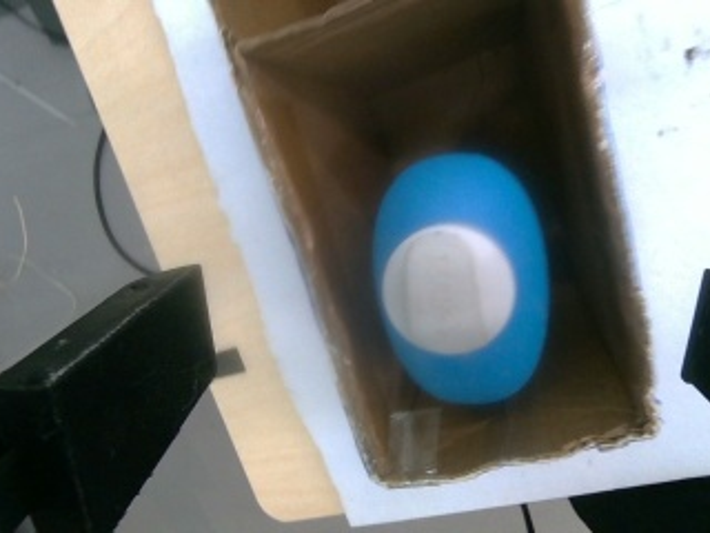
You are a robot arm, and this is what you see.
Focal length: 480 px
> how far is it the spot at pixel <387, 469> to the blue bottle @ <458, 292>
No need to be exact.
roughly 0.09 m
> is the box @ <597, 200> further away than 0.096 m from cam
(Y/N)
Y
> How far is the spot at pixel <387, 469> from me, looking through this camera? No need to be exact.
roughly 0.17 m
